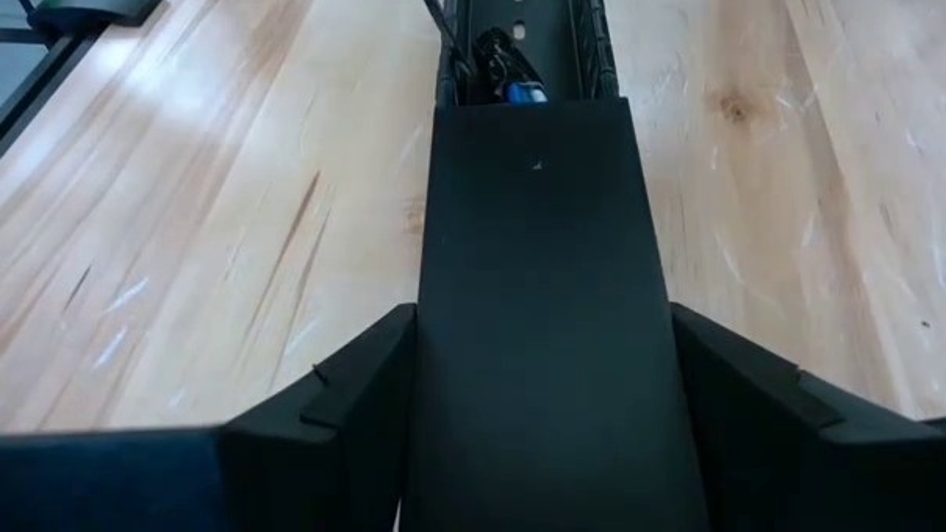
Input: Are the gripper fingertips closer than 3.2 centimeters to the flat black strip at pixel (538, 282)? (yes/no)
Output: Yes.
